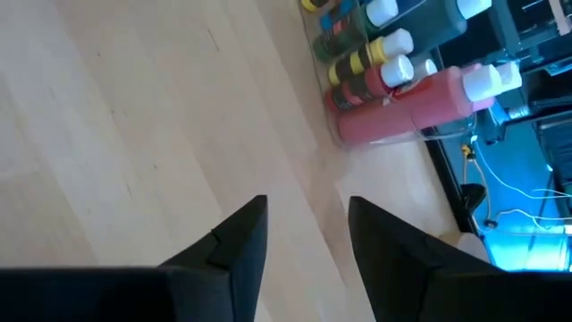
Where, left or right, would the white cap at <398, 72> be in a left-right mirrored copy of the picture?
1. left
2. right
1

Swinging the camera right or left would put the bottle at <376, 52> closer to the centre of view. Which is it?
1. left
2. right
2

If the white cap at <398, 72> were dragged vertically to the bottom of the photo, would the bottom-right quarter contain it?
1. no
2. yes
2

Would the bottle at <376, 52> be in the half of this photo touching the neighbouring image if the neighbour went on the left?
1. yes
2. no
2

